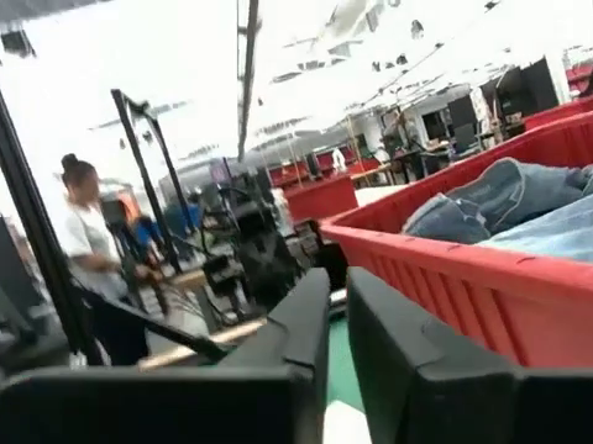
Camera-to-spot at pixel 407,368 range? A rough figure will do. ~67 mm
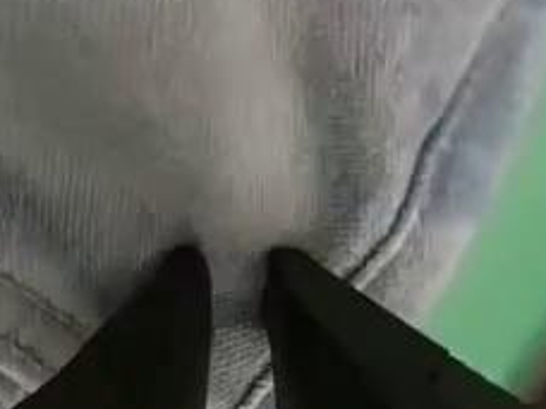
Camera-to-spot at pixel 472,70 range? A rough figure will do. ~126 mm
